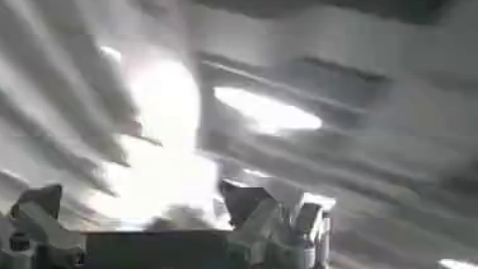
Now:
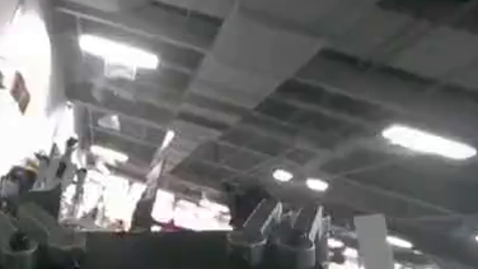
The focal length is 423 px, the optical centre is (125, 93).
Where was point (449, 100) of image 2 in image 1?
out of view
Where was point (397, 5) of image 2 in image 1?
out of view
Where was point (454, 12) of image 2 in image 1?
out of view
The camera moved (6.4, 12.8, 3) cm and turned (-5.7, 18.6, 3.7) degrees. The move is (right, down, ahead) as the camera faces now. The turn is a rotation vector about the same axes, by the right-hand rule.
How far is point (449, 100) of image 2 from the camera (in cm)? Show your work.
In image 1: out of view, so can't triangulate
Depth by eye: about 525.3 cm
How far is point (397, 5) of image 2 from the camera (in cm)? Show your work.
In image 1: out of view, so can't triangulate
Depth by eye: about 398.8 cm
